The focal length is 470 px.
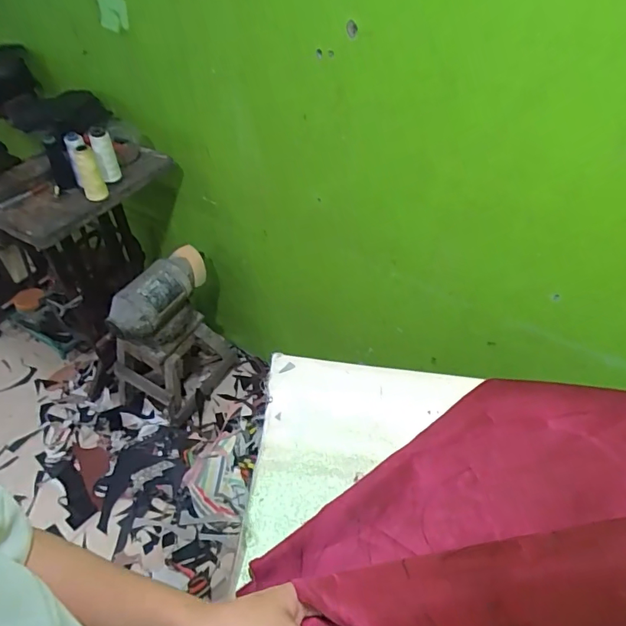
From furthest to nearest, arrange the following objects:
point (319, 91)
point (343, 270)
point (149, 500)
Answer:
point (149, 500), point (343, 270), point (319, 91)

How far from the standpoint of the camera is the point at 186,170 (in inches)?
47.02

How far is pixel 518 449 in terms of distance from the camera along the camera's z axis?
0.625m

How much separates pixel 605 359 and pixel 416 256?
0.416 metres

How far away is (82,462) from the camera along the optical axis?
1374 mm

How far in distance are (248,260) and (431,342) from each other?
0.553m

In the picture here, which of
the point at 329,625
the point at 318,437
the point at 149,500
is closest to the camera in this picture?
the point at 329,625

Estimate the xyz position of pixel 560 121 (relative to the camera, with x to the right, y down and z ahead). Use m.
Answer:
(0.370, -0.286, 0.703)

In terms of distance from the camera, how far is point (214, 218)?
1270 millimetres

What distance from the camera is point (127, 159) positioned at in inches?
42.51

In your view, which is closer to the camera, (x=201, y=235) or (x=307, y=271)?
(x=307, y=271)

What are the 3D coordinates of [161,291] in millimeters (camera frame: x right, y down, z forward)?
(-369, -52, 1143)

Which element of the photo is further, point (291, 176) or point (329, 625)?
point (291, 176)

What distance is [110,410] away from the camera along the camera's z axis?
1.468 m

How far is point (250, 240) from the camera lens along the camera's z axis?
4.133 ft

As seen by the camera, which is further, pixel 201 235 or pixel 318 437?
pixel 201 235

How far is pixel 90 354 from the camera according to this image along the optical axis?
1.571 metres

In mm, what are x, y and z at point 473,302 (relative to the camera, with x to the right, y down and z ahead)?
(346, -22, 1011)

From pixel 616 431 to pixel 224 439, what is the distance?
1061mm

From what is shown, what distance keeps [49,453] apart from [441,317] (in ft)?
3.854

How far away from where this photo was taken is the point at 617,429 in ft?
2.077

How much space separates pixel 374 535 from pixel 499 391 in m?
0.279

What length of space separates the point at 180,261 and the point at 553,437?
3.060 feet
